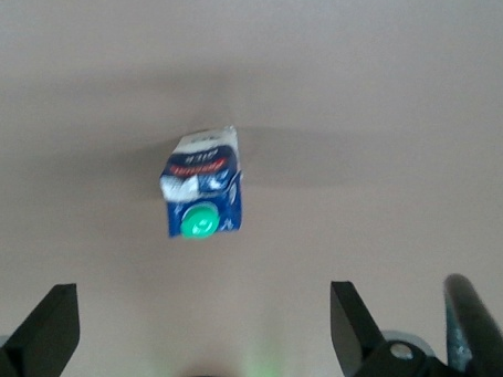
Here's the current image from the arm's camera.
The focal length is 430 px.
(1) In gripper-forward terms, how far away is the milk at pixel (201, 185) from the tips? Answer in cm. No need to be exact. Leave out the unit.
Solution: 23
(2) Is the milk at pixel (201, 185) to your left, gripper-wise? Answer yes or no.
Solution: yes
